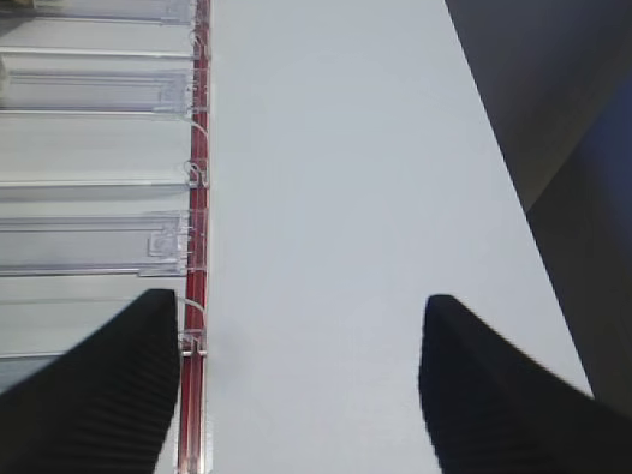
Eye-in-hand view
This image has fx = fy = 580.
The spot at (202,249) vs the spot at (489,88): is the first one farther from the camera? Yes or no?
no
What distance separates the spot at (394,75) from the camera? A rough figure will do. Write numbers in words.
four hundred twenty-nine millimetres
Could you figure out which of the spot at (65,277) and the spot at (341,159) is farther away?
the spot at (341,159)
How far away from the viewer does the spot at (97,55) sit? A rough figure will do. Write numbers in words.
four hundred eleven millimetres
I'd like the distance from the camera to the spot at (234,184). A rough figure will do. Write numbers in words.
three hundred fifty-eight millimetres
